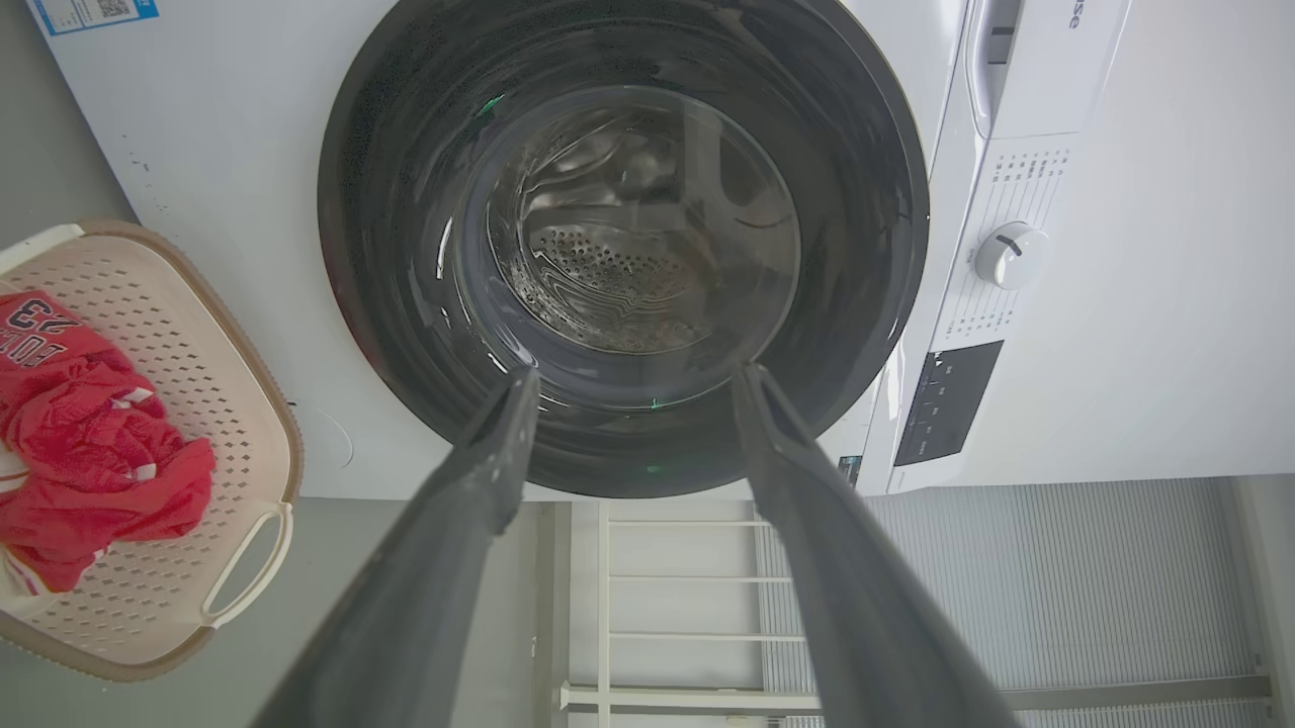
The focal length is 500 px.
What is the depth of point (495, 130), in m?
0.397
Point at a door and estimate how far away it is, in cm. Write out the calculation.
Pixel: (384, 253)
Endpoints: (323, 249), (925, 249)
Apparent size = 925 - 323 = 602 px
Actual size ~ 48.9 cm
Depth = focal length * actual size / apparent size = 500 * 48.9 / 602 = 40.6 cm
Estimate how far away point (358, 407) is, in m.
0.552
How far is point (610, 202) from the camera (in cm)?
46.5
